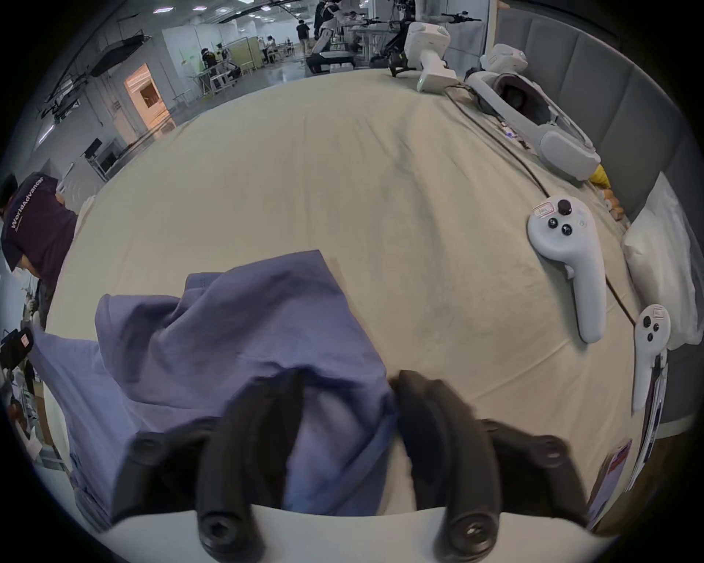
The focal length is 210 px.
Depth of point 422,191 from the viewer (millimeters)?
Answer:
158 millimeters
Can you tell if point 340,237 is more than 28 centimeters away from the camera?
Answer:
no
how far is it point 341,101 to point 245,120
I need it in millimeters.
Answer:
178 millimeters
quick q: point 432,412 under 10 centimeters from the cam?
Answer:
yes
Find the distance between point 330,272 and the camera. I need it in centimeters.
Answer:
13.3 centimeters
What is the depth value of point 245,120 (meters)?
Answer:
0.273 meters
